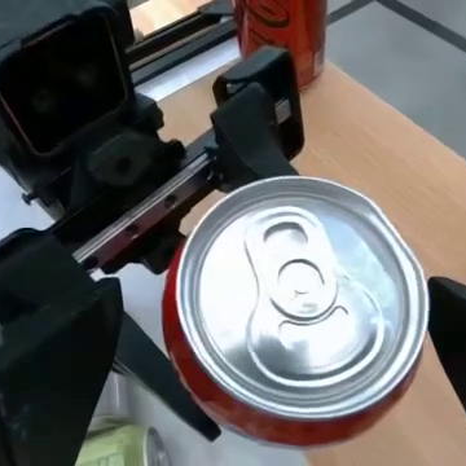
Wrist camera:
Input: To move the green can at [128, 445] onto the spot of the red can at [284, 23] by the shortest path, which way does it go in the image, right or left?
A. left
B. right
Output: B.
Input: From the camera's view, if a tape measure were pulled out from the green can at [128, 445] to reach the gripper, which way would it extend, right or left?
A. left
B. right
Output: B.
